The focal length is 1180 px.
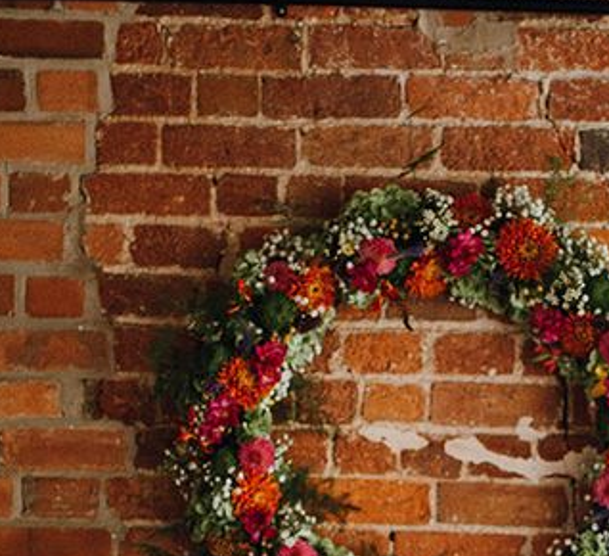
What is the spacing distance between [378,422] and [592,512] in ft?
1.33

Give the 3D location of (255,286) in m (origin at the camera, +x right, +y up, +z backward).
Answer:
(-0.08, -0.01, -2.00)

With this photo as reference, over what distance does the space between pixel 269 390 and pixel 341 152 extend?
1.45ft

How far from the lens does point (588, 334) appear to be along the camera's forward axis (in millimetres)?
1944

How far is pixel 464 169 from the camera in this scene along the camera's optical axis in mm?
2078

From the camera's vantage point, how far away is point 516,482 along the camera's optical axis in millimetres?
2048

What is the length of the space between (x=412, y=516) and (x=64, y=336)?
0.69 m

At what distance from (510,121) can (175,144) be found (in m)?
0.59

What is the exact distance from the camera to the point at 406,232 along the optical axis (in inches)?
78.8

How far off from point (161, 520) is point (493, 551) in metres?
0.59

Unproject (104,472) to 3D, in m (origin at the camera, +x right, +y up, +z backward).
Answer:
(-0.35, -0.34, -2.12)

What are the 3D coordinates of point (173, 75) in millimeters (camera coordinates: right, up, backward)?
(-229, 357, -2125)

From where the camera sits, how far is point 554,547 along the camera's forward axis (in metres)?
2.00

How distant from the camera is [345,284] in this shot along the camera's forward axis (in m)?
2.01

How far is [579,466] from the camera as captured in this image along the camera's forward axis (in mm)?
2028

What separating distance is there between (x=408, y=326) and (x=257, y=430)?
1.06 ft

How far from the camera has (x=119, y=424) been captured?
2115 mm

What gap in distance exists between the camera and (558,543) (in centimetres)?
201
